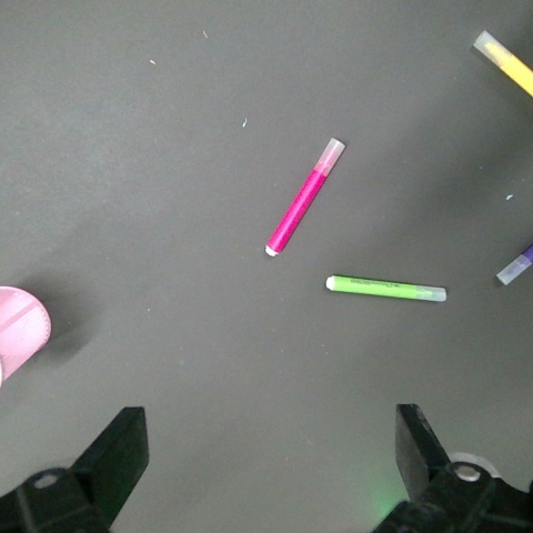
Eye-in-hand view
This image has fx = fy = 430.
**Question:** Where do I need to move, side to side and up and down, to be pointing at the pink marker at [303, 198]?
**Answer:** Right by 1.4 centimetres; up by 11.2 centimetres

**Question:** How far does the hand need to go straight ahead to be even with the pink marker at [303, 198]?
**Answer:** 28.2 centimetres

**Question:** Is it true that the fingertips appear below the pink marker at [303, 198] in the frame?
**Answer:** Yes

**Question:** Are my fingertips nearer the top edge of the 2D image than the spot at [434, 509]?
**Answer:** Yes

